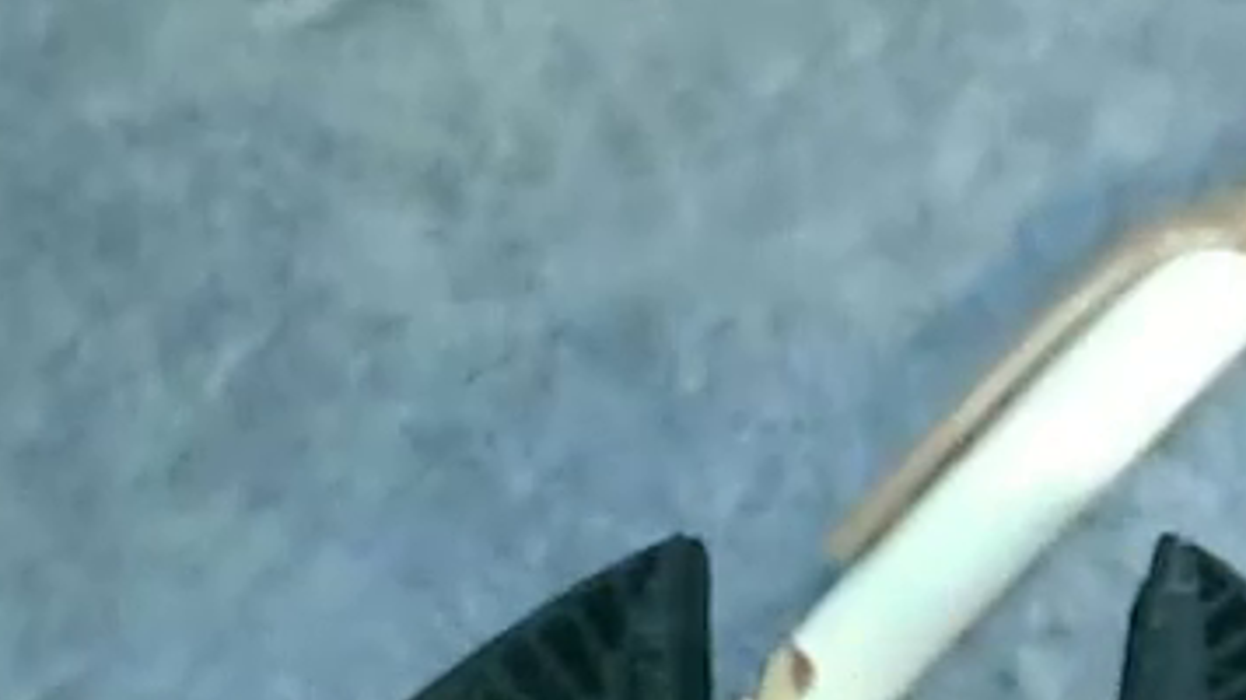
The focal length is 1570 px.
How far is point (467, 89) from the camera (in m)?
0.146
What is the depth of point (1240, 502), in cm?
13.8
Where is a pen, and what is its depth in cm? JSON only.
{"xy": [1069, 435], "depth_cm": 13.3}
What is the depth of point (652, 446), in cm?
15.0
